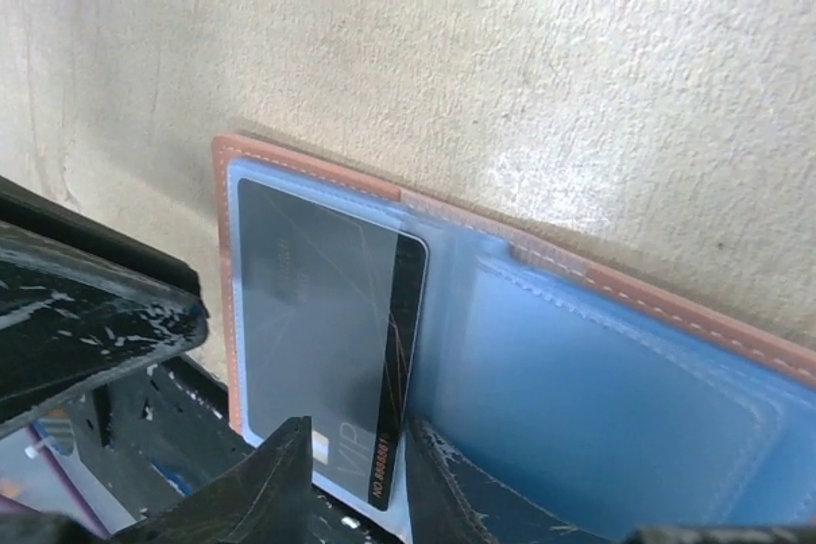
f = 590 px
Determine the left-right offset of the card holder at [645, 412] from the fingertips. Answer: Right 2.1 inches.
